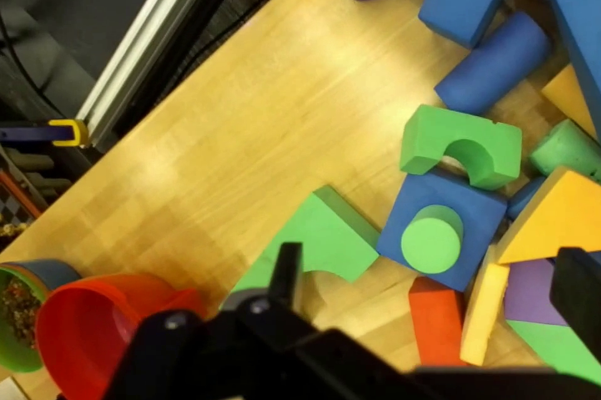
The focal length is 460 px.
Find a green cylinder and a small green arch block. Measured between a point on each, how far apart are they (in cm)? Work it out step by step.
Green cylinder: pixel (431, 242), depth ~ 29.9 cm
Small green arch block: pixel (424, 135), depth ~ 30.3 cm
Gap across the image ~ 7.1 cm
Depth gap = 30.3 - 29.9 = 0.4 cm
Total distance = sqrt(gap across the image**2 + depth gap**2) = sqrt(7.1**2 + 0.4**2) = 7.1 cm
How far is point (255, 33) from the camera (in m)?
0.392
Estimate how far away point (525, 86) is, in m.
0.339
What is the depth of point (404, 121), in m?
0.372
